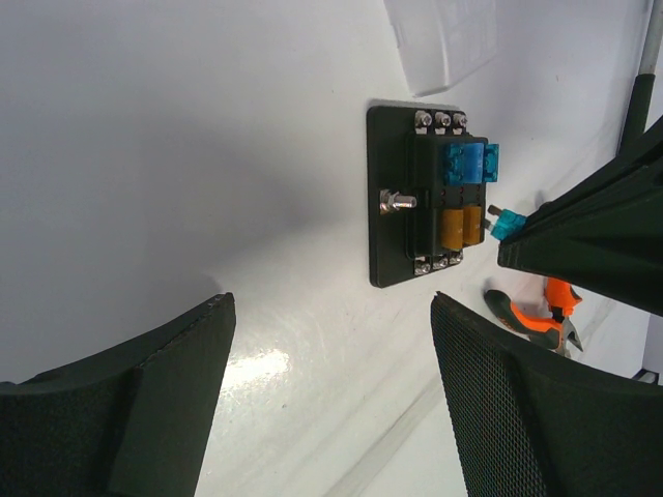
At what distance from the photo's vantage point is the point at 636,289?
17.7 cm

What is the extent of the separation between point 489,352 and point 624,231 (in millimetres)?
120

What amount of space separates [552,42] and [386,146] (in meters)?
0.178

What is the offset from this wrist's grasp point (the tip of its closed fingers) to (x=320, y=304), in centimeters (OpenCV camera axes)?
(0.1, 0.7, 3.3)

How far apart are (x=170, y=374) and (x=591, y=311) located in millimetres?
427

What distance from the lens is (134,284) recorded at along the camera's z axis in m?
0.132

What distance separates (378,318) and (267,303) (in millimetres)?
67

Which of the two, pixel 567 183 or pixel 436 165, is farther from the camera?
pixel 567 183

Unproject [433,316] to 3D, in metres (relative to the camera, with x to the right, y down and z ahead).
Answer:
(0.038, 0.024, 0.150)

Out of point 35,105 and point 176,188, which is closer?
point 35,105

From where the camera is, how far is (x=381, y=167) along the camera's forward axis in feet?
0.612

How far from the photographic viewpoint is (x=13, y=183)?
0.110 meters

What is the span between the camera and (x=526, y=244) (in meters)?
0.195

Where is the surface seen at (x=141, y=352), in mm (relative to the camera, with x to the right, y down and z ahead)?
(-43, 23, 91)

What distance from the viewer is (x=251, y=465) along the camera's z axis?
17.2cm

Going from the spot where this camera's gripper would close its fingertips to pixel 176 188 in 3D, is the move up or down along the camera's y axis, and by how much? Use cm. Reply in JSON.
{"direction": "up", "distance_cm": 3.9}

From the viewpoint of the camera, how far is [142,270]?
133mm

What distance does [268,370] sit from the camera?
0.171 m

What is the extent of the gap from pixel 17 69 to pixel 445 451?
0.294m

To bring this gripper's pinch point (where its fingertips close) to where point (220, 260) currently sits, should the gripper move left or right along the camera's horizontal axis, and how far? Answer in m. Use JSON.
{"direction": "left", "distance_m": 0.035}

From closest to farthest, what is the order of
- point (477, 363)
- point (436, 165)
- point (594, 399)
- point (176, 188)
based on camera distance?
1. point (594, 399)
2. point (477, 363)
3. point (176, 188)
4. point (436, 165)

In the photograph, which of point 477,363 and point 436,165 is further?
point 436,165

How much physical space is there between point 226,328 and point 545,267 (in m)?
0.152

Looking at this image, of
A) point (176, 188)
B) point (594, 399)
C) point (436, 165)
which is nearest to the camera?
point (594, 399)

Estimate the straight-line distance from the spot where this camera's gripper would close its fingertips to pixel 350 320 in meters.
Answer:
0.051

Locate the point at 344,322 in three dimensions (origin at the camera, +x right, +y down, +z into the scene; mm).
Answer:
(6, 34, 194)

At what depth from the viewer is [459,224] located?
0.195 m
